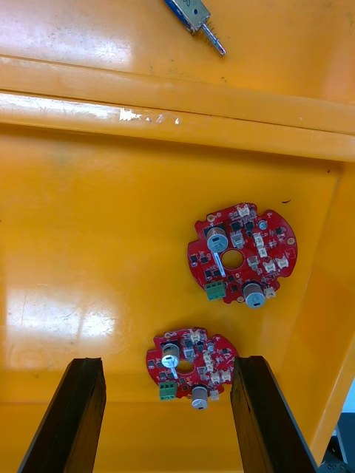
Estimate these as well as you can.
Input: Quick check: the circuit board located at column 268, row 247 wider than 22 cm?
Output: No
